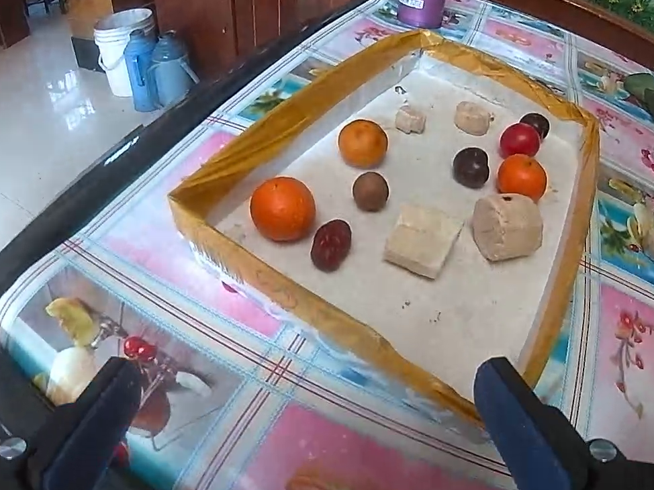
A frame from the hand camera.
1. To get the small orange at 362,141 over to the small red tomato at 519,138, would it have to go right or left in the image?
right
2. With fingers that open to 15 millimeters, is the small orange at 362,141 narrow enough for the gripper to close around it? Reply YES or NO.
NO
